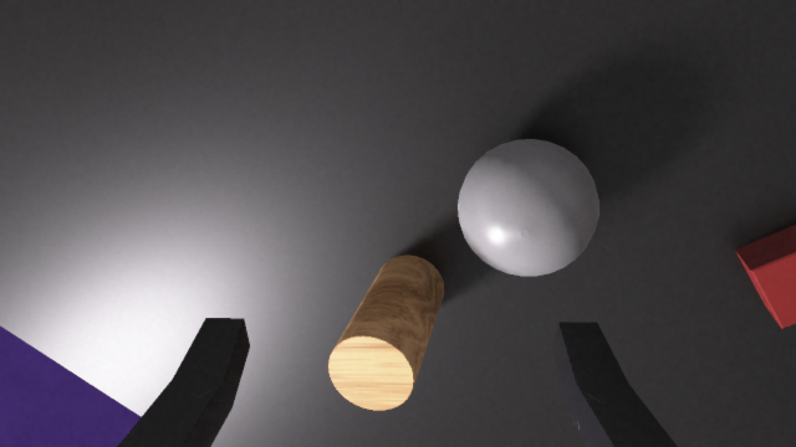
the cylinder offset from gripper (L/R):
left: 0.005 m
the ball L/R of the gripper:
right
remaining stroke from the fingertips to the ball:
0.070 m
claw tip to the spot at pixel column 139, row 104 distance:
0.209 m
